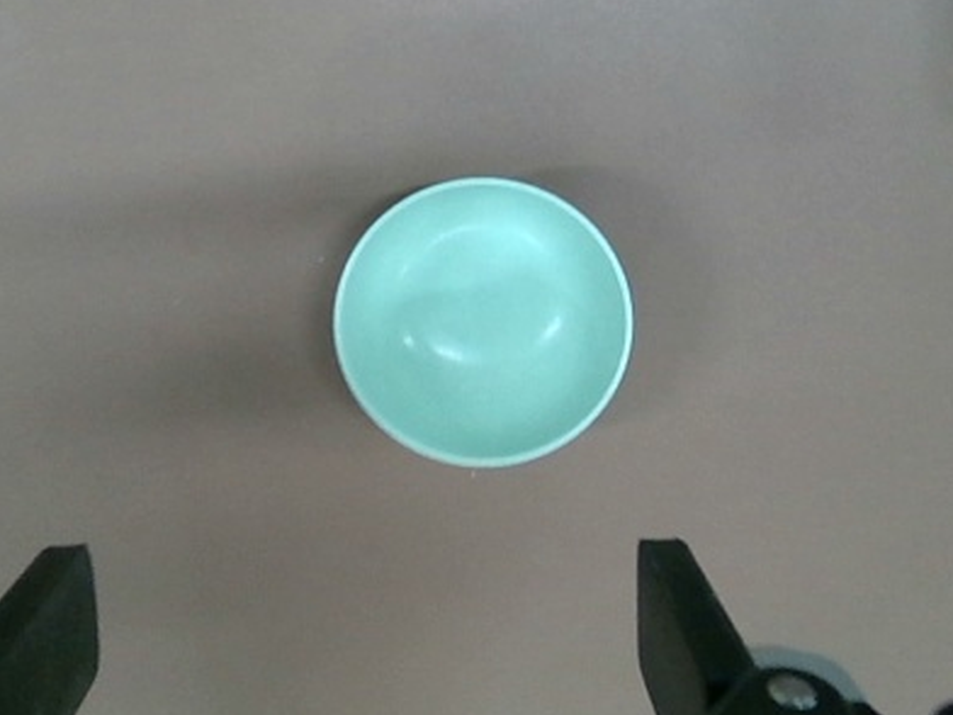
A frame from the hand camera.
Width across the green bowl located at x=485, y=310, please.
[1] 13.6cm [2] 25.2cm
[1] 13.6cm
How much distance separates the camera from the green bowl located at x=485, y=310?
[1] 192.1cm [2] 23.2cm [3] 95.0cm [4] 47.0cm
[4] 47.0cm
